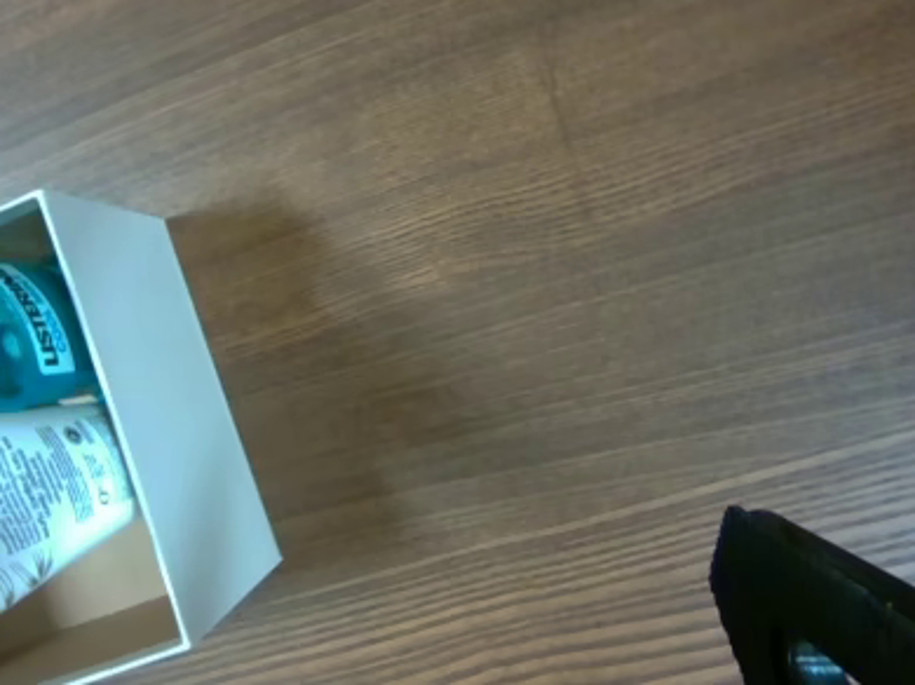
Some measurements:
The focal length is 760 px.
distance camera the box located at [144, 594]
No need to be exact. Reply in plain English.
The box sits about 15 in away.
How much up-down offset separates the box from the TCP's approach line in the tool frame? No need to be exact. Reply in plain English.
Go 10 in down.
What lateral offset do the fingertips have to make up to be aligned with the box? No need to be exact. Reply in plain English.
That's 5 in to the left.
